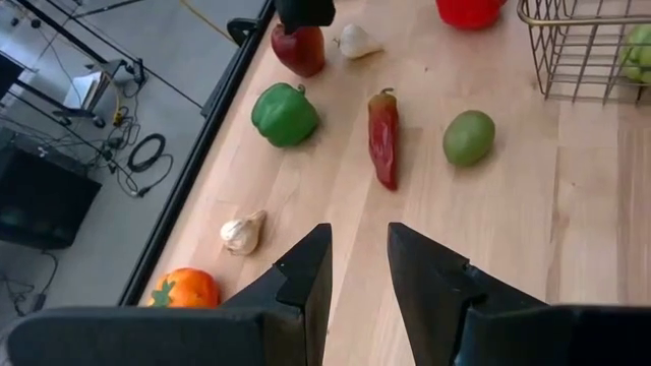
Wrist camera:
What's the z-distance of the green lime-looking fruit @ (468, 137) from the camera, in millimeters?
The green lime-looking fruit @ (468, 137) sits about 336 millimeters away.
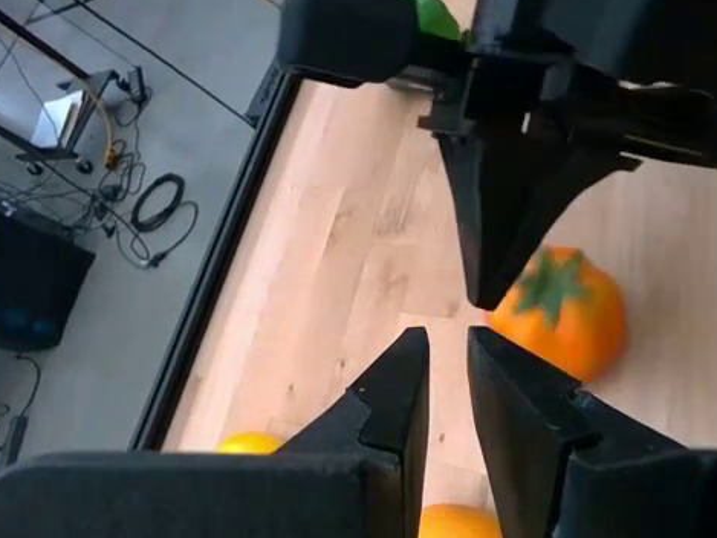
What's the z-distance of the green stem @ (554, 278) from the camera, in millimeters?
The green stem @ (554, 278) sits about 255 millimeters away.
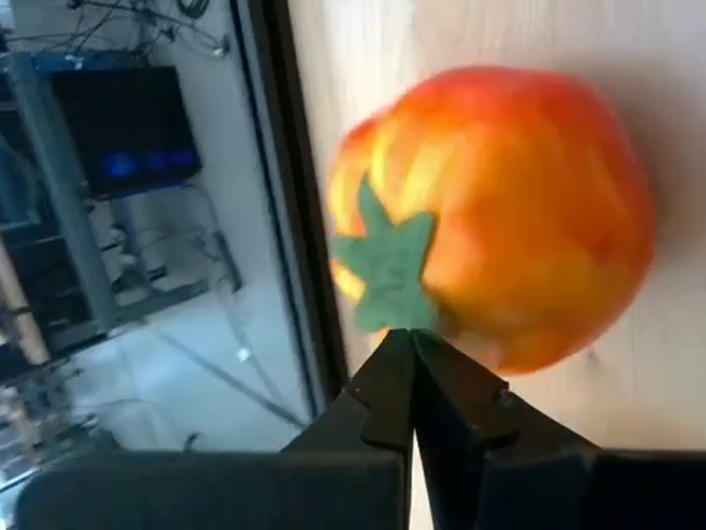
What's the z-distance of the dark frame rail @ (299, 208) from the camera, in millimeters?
The dark frame rail @ (299, 208) sits about 224 millimeters away.
